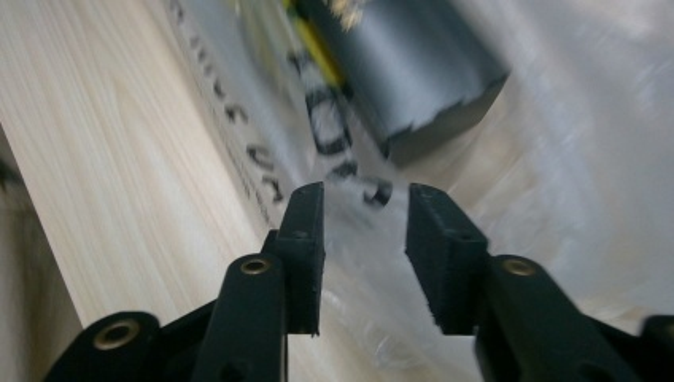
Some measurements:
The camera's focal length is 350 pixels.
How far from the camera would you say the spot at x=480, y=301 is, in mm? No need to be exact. About 74 mm.
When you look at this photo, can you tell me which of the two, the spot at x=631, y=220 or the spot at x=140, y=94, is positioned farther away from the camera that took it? The spot at x=140, y=94.
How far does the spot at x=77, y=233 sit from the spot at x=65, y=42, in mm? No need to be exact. About 120 mm.
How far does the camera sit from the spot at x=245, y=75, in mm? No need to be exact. About 159 mm.
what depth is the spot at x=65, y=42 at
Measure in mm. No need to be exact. About 208 mm.
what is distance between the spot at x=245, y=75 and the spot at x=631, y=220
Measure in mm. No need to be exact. About 188 mm.
